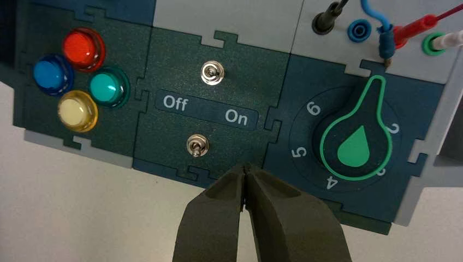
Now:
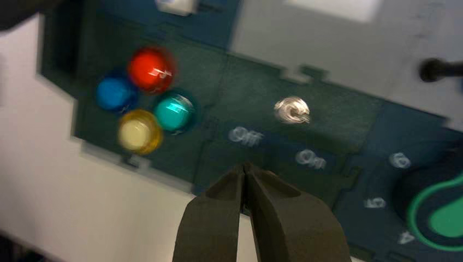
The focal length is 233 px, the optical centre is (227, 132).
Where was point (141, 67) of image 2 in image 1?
[74, 47]
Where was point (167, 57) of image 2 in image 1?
[97, 37]
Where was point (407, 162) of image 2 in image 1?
[318, 109]
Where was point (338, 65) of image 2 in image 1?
[246, 27]
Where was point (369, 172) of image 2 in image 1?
[289, 123]
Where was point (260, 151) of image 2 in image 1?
[189, 116]
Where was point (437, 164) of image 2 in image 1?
[341, 105]
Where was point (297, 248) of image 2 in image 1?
on the gripper
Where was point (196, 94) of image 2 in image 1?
[126, 68]
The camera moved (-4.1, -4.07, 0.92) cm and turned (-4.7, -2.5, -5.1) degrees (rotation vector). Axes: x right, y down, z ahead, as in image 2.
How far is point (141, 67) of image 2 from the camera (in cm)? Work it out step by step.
Same point in image 1: (74, 47)
Lens distortion: small
With the camera's turn undone = (74, 47) rotated by (4.7, 2.5, 5.1) degrees = (92, 14)
Shift in y = 14 - 67 = -53 px
Pixels from centre = 14 - 132 = -118 px
Depth = (focal length × move down - pixels from centre × move ahead) / shift = (233 × (-4.07) - (-118) × 0.92) / (-53) = (-948.31 - (-108.56)) / (-53) = -839.75 / (-53) = 15.8 cm
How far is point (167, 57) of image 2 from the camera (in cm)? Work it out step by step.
Same point in image 1: (97, 37)
Lens distortion: small
With the camera's turn undone = (97, 37) rotated by (4.7, 2.5, 5.1) degrees = (115, 5)
Shift in x = 115 - 167 = -52 px
Pixels from centre = 115 - 227 = -112 px
Depth = (focal length × move right - pixels from centre × move ahead) / shift = (233 × (-4.1) - (-112) × 0.92) / (-52) = (-955.3 - (-103.04)) / (-52) = -852.26 / (-52) = 16.4 cm
